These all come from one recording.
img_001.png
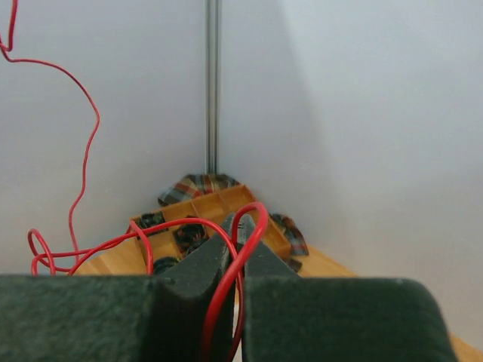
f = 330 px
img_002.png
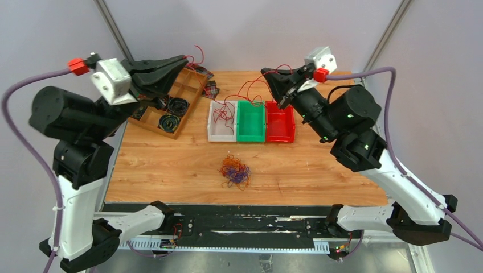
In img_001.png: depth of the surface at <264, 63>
Seen from the camera, the surface at <264, 63> lies at a depth of 796 millimetres.
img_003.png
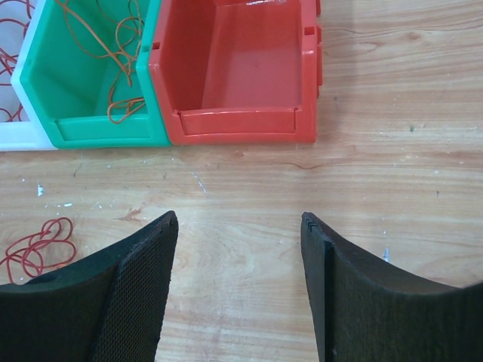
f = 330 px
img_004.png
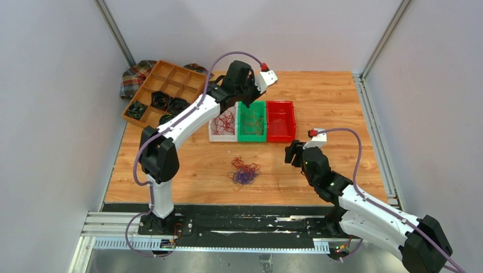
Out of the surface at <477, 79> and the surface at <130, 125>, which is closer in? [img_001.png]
Measured from the camera, the closer of the surface at <477, 79> and the surface at <130, 125> is the surface at <477, 79>.
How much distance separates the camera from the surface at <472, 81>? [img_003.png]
The surface at <472, 81> lies at roughly 248 millimetres from the camera.
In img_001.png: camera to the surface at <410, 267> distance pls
Along the camera's viewing axis, the surface at <410, 267> is 711 millimetres out.
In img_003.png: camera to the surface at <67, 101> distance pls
The camera sees the surface at <67, 101> at a depth of 310 millimetres.
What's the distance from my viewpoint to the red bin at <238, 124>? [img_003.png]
Seen from the camera, the red bin at <238, 124> lies at a depth of 250 millimetres.
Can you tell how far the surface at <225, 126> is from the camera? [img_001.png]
Along the camera's viewing axis, the surface at <225, 126> is 986 millimetres out.
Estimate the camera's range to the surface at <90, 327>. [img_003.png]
The surface at <90, 327> is at a depth of 69 millimetres.
